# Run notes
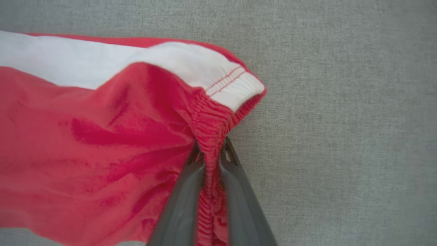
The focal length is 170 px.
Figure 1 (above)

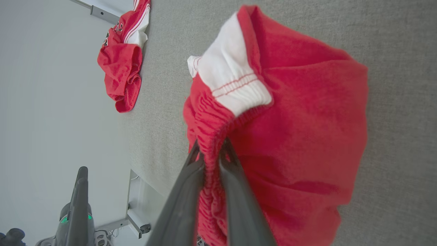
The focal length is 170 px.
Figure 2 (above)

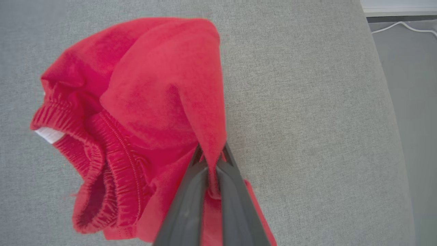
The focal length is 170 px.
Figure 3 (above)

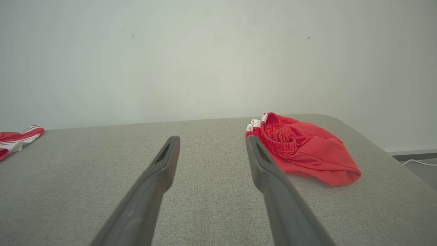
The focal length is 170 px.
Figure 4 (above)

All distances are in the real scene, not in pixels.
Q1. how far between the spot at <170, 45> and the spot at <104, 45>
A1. approx. 8.8 inches

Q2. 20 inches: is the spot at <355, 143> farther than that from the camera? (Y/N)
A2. N

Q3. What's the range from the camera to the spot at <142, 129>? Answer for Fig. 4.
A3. approx. 17.3 inches

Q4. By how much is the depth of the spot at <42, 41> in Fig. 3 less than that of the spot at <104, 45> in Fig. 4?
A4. 14.0 inches

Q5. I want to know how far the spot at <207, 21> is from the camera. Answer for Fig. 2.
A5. approx. 8.8 inches

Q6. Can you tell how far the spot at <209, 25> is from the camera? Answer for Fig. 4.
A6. approx. 20.0 inches

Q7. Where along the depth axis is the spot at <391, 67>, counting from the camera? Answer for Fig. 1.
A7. approx. 4.3 inches

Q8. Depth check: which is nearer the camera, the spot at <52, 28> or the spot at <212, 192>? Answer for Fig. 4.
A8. the spot at <212, 192>

